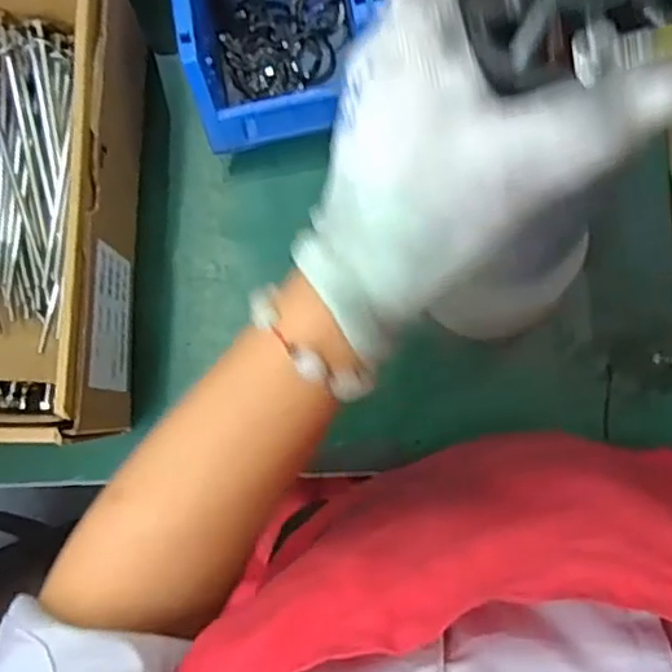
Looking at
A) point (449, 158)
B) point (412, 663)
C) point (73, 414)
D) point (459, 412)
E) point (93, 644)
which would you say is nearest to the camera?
point (412, 663)

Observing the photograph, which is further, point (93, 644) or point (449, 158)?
point (93, 644)

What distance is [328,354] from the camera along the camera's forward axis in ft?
0.880

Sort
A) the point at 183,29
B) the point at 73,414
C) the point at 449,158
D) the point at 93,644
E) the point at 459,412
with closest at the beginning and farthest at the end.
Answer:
the point at 449,158, the point at 93,644, the point at 73,414, the point at 183,29, the point at 459,412

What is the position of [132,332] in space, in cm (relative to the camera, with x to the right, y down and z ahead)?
(-13.0, -0.2, 46.4)

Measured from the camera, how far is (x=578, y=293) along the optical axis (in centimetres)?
44.9

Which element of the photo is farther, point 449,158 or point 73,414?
point 73,414

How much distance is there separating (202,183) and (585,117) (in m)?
0.309

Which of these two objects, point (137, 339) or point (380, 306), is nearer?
point (380, 306)

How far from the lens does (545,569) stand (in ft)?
0.723

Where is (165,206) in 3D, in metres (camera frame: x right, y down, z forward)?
(-0.112, -0.084, 0.478)

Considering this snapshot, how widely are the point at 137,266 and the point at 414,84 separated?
280 mm

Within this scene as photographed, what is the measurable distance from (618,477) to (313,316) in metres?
0.132

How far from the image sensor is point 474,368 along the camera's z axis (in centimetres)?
46.0

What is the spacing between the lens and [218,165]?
48.9 cm

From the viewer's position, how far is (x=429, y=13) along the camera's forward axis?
0.237m

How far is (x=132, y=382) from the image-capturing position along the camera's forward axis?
0.464 metres

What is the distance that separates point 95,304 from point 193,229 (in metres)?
0.109

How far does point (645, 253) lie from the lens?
443mm

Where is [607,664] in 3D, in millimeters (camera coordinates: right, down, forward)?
(78, 95, 213)

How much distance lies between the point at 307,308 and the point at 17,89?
285 mm

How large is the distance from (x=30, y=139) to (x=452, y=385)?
0.970 ft

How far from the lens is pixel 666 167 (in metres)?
0.454
